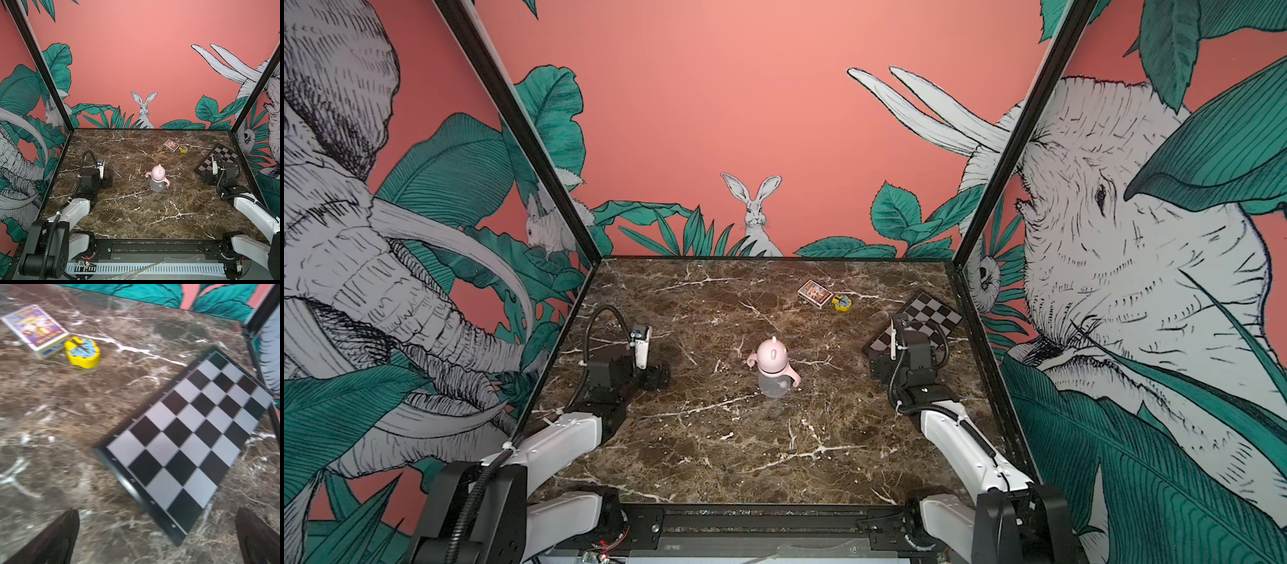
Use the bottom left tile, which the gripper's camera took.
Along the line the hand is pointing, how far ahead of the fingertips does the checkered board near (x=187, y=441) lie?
Approx. 12.1 cm
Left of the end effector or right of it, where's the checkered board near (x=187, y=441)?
Right
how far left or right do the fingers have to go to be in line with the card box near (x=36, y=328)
19.3 cm to the left
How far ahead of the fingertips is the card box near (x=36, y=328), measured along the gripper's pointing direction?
Approx. 23.0 cm
